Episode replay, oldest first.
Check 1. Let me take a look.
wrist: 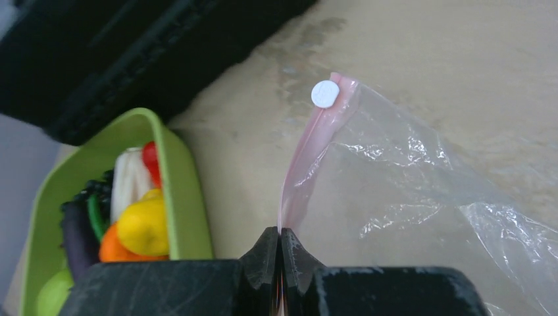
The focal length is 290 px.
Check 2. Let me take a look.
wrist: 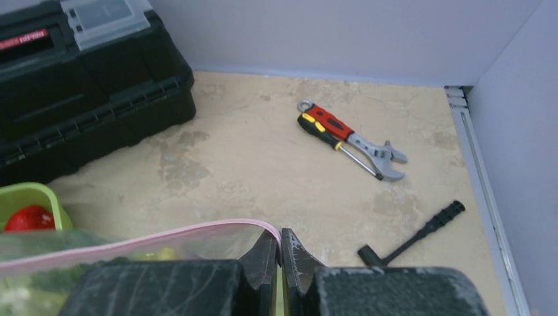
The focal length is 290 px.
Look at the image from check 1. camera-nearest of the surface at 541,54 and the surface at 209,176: surface at 541,54
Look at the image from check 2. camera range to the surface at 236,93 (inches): 25
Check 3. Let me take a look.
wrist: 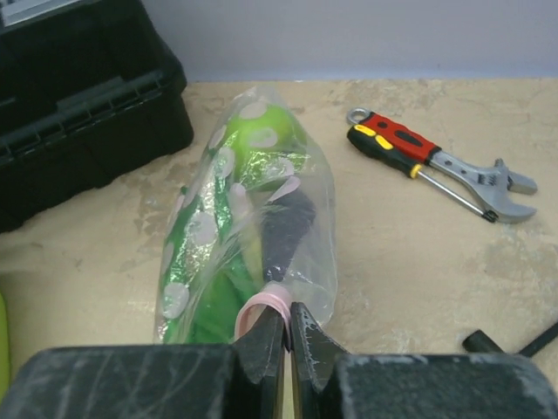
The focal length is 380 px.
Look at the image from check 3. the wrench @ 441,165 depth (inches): 17
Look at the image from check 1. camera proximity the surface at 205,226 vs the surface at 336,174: surface at 336,174
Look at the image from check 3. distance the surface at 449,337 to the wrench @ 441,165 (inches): 8
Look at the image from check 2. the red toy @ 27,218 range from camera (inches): 17
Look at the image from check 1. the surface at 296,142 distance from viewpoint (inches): 13
